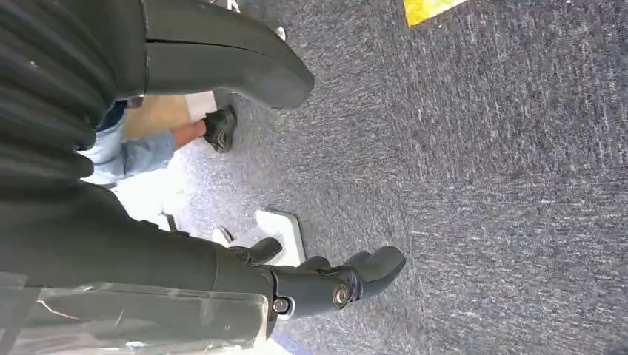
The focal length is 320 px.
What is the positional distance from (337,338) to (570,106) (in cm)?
98.9

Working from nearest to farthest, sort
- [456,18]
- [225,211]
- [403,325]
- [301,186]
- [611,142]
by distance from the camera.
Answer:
[611,142]
[456,18]
[403,325]
[301,186]
[225,211]

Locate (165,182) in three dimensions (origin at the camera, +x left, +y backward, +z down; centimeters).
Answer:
(117.7, -252.2, 2.0)

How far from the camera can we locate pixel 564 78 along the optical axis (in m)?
0.474

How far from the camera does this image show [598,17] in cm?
43.3

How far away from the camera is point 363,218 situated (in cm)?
89.5

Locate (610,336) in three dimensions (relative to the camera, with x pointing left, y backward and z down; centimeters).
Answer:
(-47.1, -50.6, 24.9)

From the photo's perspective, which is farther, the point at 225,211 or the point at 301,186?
the point at 225,211

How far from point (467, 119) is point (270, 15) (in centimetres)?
70.9

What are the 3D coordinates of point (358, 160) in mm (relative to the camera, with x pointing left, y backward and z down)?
(-116, -860, -53)

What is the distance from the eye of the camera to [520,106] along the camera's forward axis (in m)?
0.528

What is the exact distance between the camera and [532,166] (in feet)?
1.751

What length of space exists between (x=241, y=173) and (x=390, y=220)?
33.28 inches

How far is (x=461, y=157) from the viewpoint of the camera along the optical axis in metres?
0.627

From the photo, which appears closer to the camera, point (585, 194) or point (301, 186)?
point (585, 194)

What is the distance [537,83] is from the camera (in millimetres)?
503

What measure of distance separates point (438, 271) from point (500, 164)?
28.8cm

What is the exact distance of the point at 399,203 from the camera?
776 millimetres

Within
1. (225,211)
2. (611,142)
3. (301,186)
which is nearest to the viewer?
(611,142)

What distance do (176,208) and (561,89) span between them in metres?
2.525

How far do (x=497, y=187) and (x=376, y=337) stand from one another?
612 millimetres

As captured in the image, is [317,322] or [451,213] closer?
[451,213]

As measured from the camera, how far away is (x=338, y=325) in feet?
3.644
